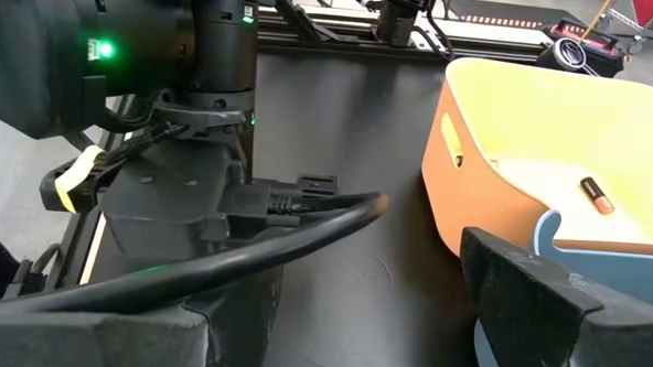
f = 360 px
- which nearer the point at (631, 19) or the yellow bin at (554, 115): The yellow bin at (554, 115).
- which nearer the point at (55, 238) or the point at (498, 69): The point at (55, 238).
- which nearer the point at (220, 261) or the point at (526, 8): The point at (220, 261).
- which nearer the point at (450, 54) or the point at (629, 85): The point at (629, 85).
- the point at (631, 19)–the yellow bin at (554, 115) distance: 443.3 centimetres.
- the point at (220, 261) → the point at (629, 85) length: 48.0 centimetres.
